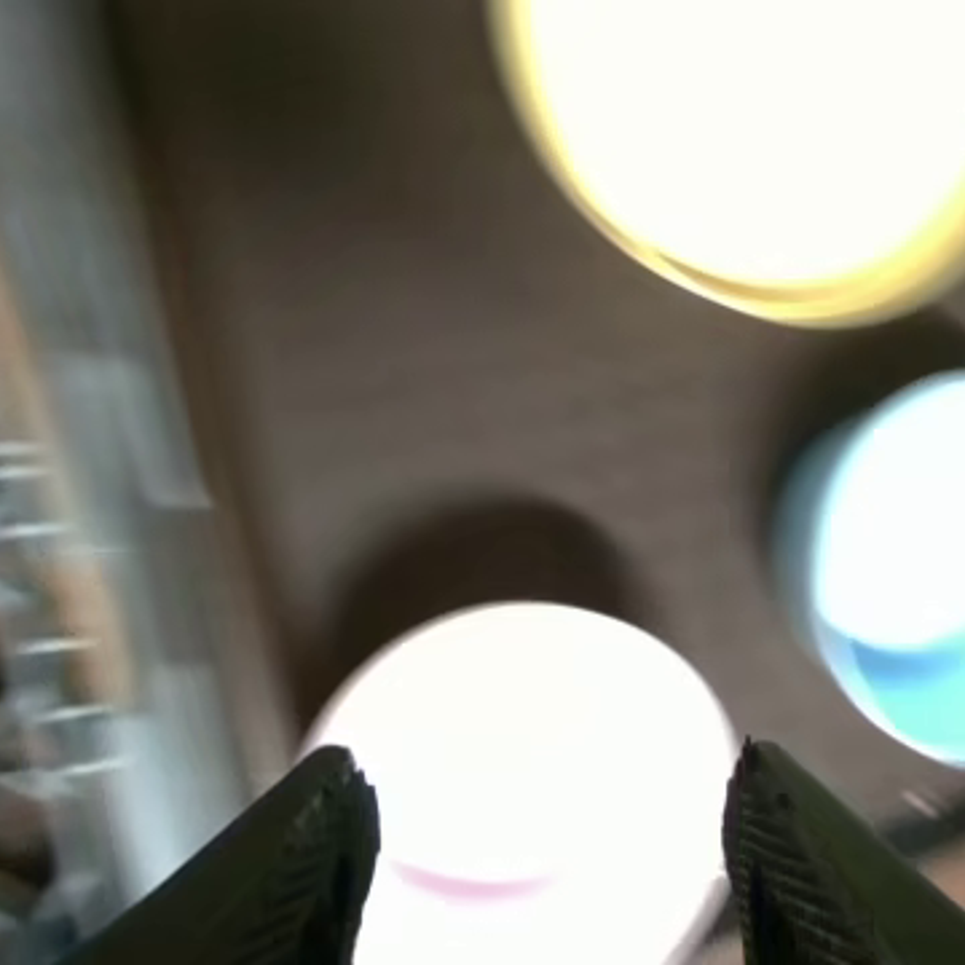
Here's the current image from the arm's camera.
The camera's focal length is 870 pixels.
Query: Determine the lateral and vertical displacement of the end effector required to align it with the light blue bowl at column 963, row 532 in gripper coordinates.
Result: The gripper should go 15.4 cm to the right and 8.2 cm down.
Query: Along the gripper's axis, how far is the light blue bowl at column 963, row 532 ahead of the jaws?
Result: Approx. 20.4 cm.
